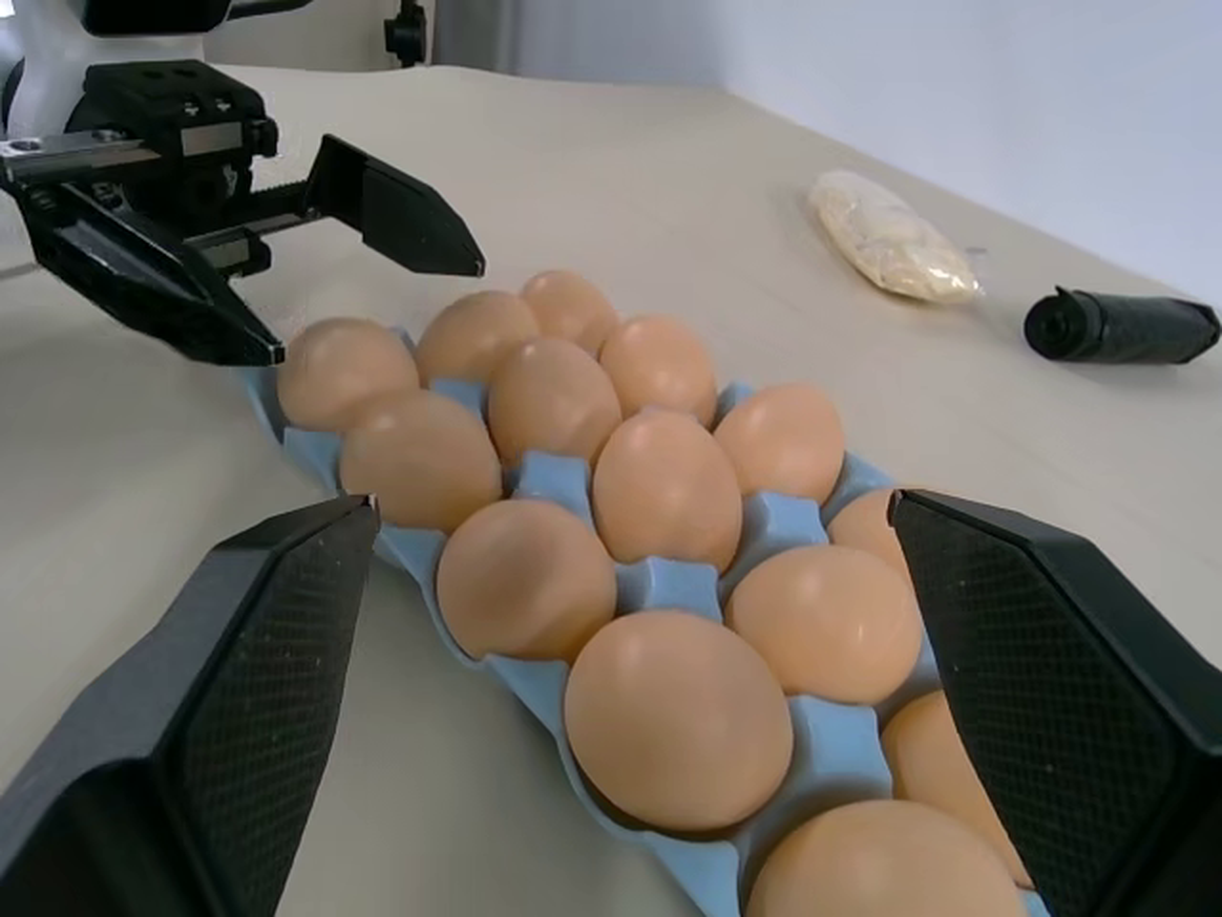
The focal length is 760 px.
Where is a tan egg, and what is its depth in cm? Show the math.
Position in the image: (676, 715)
Edges: (593, 638), (760, 806)
Apparent size = √((760 − 593)² + (806 − 638)²) = 237 px
Actual size ≈ 4.6 cm
Distance from the camera = focal length × actual size ÷ apparent size = 760 × 4.6 ÷ 237 = 14.8 cm
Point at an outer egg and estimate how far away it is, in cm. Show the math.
Position in the image: (825, 612)
Edges: (777, 556), (892, 691)
Apparent size = √((892 − 777)² + (691 − 556)²) = 177 px
Actual size ≈ 4.0 cm
Distance from the camera = focal length × actual size ÷ apparent size = 760 × 4.0 ÷ 177 = 17.2 cm
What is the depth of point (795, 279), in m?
0.46
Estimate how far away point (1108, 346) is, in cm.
42.8
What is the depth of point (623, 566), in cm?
19.5
